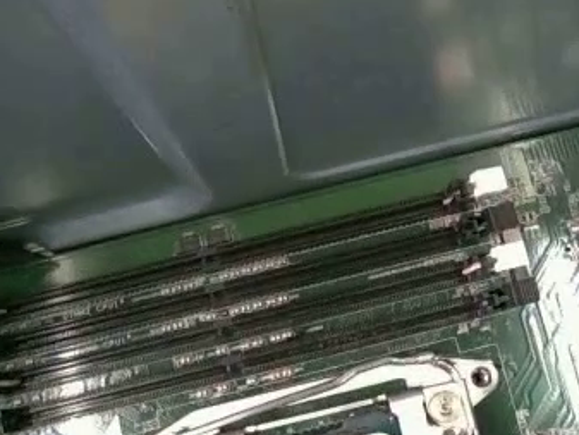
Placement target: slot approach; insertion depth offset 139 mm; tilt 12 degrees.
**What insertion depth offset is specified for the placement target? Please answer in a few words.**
139 mm

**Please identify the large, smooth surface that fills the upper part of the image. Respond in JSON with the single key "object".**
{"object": "grey metal panel"}

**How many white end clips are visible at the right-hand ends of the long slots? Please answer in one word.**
Two

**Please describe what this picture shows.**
The picture shows a green circuit board with a row of long, dark, parallel slots beside a grey metal panel, with part of a metal bracket visible at the bottom.

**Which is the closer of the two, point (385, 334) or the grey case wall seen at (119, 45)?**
Should be the grey case wall seen at (119, 45).

